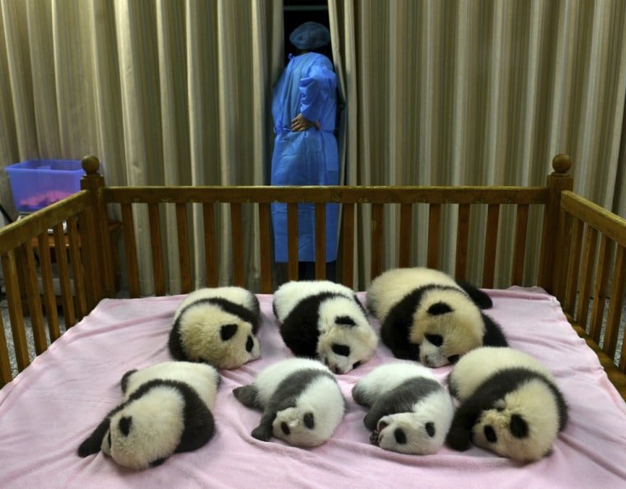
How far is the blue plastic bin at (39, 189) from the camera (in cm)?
295.7
